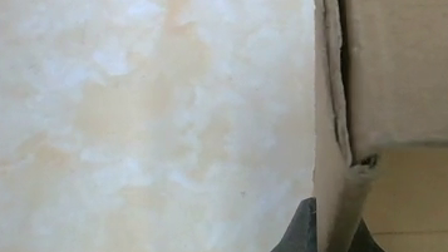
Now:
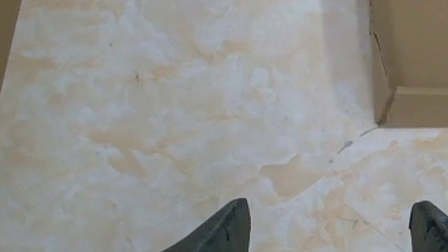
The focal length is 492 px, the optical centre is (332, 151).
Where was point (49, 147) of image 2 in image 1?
out of view
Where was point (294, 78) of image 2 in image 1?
out of view
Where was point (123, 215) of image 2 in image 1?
out of view
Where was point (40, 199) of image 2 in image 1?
out of view
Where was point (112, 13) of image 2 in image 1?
out of view
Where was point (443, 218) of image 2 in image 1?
on the gripper
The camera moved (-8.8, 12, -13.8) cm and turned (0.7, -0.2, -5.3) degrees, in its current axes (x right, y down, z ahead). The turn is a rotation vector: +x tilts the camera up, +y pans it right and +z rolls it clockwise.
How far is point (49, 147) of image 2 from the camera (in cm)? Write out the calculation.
In image 1: out of view, so can't triangulate
Depth by eye ≈ 33.8 cm
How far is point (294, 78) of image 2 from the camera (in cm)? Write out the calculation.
In image 1: out of view, so can't triangulate
Depth by eye ≈ 36.7 cm
